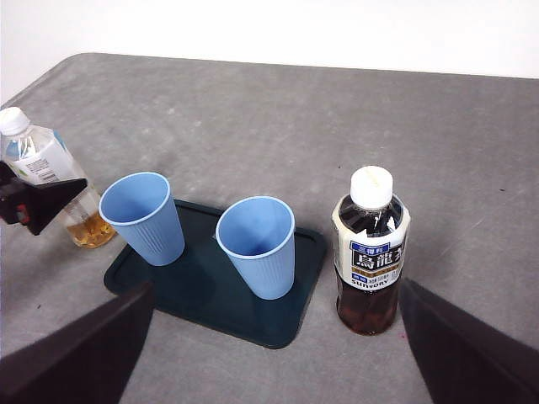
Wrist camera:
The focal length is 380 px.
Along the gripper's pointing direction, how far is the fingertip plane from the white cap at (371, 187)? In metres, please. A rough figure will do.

The white cap at (371, 187) is 0.16m ahead.

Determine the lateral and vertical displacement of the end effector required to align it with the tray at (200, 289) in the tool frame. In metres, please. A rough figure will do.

You'd move 0.09m to the left and 0.20m down.

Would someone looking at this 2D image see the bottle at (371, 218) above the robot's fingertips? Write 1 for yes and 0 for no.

1.

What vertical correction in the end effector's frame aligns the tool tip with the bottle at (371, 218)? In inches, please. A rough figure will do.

It's 2in down.

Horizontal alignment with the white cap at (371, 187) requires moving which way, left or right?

Right, as far as I can tell.

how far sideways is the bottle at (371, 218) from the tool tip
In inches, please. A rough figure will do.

About 3in to the right.

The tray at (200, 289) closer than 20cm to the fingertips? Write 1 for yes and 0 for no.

0

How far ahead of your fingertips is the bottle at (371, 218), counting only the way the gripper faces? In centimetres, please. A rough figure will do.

Something like 16cm.

